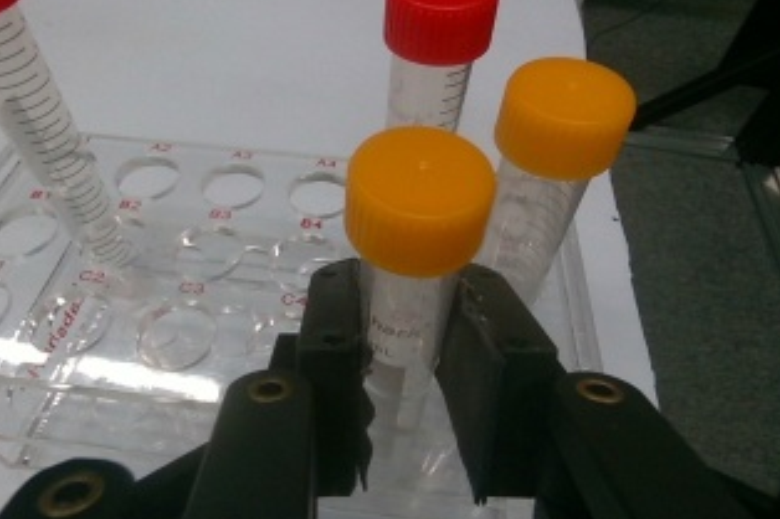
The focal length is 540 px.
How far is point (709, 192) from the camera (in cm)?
117.4
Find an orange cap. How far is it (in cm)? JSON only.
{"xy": [421, 182], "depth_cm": 6.0}
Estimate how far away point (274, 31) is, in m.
0.34
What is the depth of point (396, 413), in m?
0.10
